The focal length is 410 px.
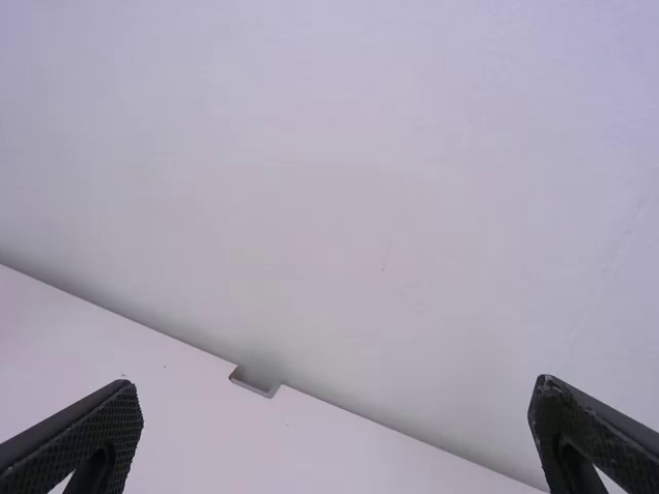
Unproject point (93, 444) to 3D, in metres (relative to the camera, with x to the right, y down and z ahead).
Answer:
(-0.046, 0.039, 0.078)

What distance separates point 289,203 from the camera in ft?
1.552

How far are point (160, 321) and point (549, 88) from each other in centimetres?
57.4

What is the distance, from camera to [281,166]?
0.461 meters

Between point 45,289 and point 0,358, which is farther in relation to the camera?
point 45,289

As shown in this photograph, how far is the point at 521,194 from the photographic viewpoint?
0.386 meters

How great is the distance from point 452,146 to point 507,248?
11.6 centimetres

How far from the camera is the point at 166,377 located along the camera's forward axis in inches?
20.10

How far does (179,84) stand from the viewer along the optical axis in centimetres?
47.2

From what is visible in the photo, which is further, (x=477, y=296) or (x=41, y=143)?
(x=41, y=143)

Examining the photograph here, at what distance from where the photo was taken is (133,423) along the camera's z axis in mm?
92

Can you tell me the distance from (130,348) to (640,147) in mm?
611

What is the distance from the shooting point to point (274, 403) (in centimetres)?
50.8

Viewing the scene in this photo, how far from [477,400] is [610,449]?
1.483 ft

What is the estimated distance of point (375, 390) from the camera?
1.705 feet

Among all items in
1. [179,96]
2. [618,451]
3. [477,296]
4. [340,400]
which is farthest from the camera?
[340,400]

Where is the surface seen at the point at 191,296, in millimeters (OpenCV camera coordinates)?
(-196, 70, 574)

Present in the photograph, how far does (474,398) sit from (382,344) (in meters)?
0.123

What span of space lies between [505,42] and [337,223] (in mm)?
235

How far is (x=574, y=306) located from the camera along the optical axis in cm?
40.2

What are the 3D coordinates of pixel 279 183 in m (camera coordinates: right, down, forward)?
(-0.058, -0.073, 0.469)

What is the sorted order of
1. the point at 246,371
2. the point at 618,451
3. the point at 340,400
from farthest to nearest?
the point at 246,371 → the point at 340,400 → the point at 618,451

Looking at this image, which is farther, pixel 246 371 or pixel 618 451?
pixel 246 371
